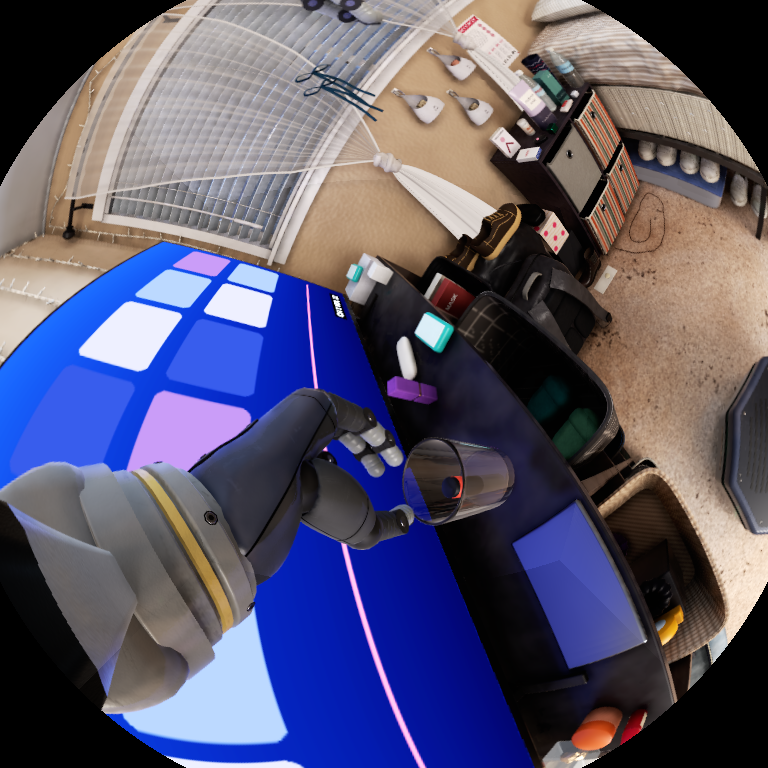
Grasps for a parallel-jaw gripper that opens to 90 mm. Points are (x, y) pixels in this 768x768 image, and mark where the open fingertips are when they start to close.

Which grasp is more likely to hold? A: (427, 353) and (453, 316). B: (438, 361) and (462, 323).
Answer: A

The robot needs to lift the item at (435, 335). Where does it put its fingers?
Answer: [[426, 351], [446, 314]]

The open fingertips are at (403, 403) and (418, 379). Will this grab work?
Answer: Yes

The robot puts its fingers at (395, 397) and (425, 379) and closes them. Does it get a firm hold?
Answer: Yes

